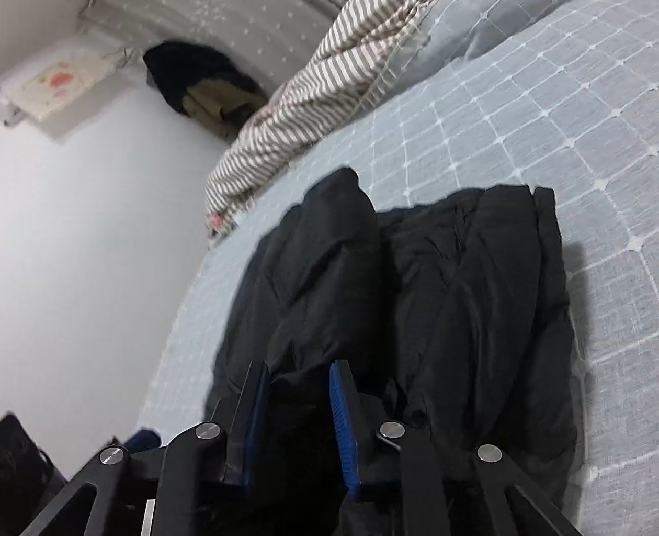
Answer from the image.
Input: please estimate depth for point (502, 182)
No need to be exact. Tell me briefly.
Output: Point (502, 182) sits about 297 millimeters away.
Input: So how far is point (97, 412) from point (98, 228)? No need to be exact. Tell me briefly.
Output: Best guess: 966 millimeters.
Input: camera to point (180, 192) distance pls
No need to be exact. Tell me briefly.
Output: Point (180, 192) sits about 1918 millimeters away.
Input: How far does the camera sit from point (98, 228)? No need to be exact. Tell me briefly.
Output: Depth: 1423 millimeters.
Input: Determine the distance from point (32, 245) to point (180, 192). No need to be exact. Tell me briefly.
Output: Around 1025 millimeters.
Input: Point (352, 108) and point (152, 152): which of them is farther from the lens? Tell me briefly.
Output: It would be point (152, 152).
Input: At what distance from the camera does point (32, 245) appear? No need to be exact. Tell me briefly.
Output: Looks like 1097 millimeters.
Input: Would you say point (97, 412) sits under 2000 millimeters away from the camera? True or false?
Output: True.
